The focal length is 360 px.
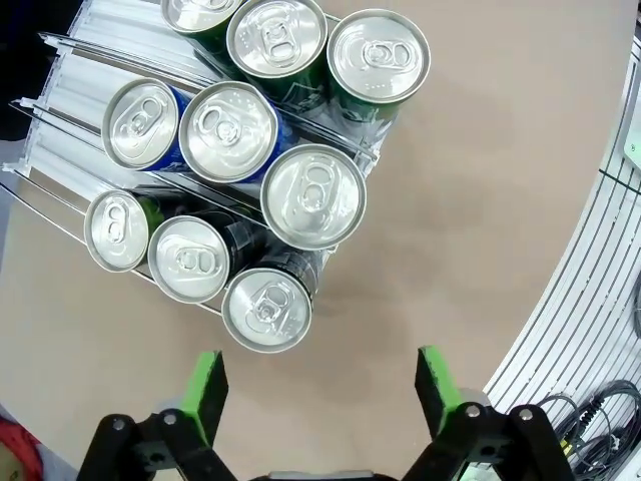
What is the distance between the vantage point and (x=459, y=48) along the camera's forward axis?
0.940 feet

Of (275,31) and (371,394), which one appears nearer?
(275,31)

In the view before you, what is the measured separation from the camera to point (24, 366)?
0.364 m

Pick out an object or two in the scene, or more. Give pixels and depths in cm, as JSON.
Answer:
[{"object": "rack", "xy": [91, 41], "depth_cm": 28.8}, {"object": "silver can tops", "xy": [312, 195], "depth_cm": 17.3}]

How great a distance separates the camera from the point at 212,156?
172 mm

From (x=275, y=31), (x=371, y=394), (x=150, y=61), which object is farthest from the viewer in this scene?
(x=371, y=394)

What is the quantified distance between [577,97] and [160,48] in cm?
42.5

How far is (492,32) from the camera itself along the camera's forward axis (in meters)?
0.282

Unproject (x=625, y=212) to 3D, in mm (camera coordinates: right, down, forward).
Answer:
(487, -47, 431)

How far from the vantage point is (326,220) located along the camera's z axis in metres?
0.175

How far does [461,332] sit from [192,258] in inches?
10.33

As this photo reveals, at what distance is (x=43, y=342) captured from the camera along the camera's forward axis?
1.161 ft

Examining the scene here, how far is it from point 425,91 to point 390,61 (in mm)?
153

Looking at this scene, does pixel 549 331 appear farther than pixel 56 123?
Yes

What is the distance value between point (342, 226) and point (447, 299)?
0.195m

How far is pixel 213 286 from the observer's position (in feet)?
0.660

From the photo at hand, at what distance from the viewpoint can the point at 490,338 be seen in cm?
33.1

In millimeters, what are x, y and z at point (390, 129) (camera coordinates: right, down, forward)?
(59, -98, 301)
